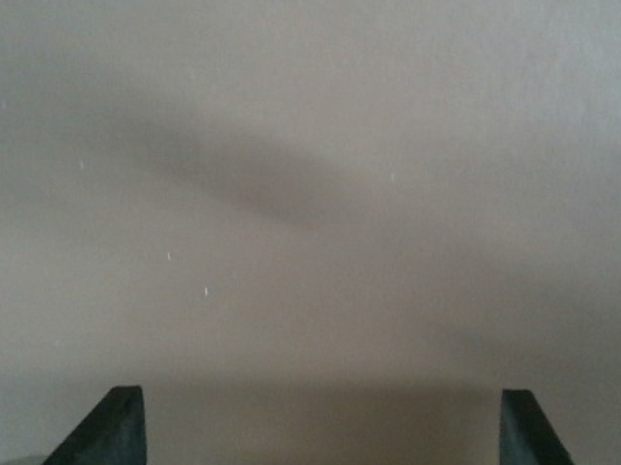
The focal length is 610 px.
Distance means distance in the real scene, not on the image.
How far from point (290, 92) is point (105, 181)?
0.321ft

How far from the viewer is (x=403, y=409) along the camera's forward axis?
1.088 feet

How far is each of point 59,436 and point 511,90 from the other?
29.9cm

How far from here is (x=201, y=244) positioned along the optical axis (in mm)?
301

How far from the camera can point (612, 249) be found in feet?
0.953

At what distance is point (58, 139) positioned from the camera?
285 millimetres

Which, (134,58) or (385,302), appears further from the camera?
(385,302)

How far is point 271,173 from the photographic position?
28.6 centimetres

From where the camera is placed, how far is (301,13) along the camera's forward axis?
25.8 centimetres

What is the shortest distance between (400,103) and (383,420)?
0.174 meters

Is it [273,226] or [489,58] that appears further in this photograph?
[273,226]

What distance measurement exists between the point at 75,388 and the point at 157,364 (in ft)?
0.155

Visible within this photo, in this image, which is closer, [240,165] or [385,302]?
[240,165]

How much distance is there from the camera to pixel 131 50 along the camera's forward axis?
10.56 inches

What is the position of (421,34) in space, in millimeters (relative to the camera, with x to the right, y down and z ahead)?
(49, -87, 258)

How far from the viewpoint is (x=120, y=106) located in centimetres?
27.8

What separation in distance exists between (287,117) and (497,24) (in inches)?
4.04

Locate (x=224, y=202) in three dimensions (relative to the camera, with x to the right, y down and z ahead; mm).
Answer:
(-40, -15, 292)

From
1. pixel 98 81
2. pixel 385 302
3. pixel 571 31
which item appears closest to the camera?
pixel 571 31

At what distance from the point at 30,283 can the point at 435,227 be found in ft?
0.666

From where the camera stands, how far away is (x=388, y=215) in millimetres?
290

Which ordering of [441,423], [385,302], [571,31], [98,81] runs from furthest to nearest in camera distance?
1. [441,423]
2. [385,302]
3. [98,81]
4. [571,31]

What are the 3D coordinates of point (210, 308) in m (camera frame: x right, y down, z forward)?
(-0.050, 0.038, 0.314)
